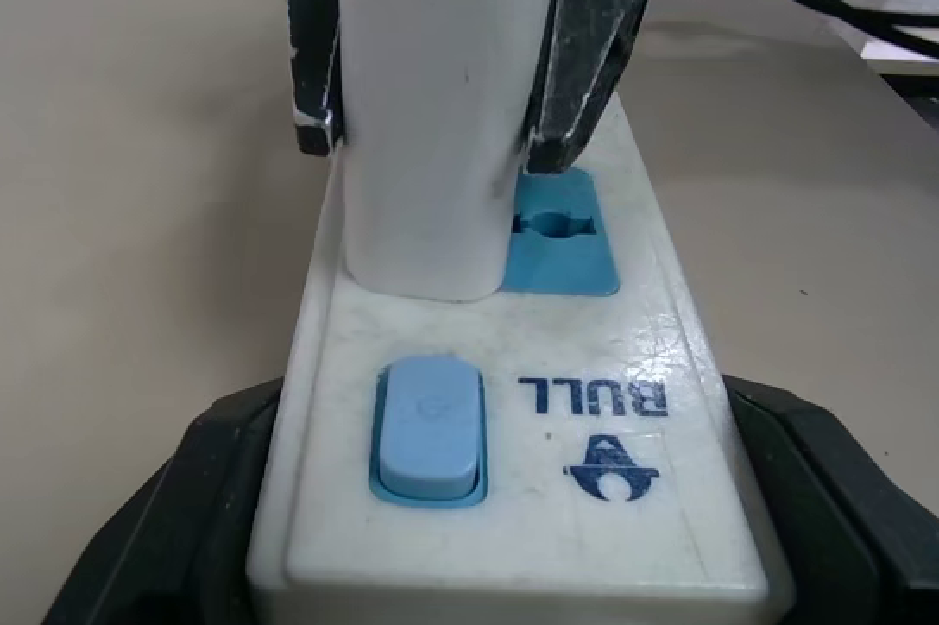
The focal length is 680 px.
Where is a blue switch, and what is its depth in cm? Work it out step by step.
Pixel: (430, 460)
Edges: (377, 430), (482, 430)
Apparent size = 482 − 377 = 105 px
Physical size ≈ 1.2 cm
Distance = focal length × physical size ÷ apparent size = 680 × 1.2 ÷ 105 = 7.8 cm
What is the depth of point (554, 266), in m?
0.10
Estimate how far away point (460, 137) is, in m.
0.08
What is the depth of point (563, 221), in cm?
11.3
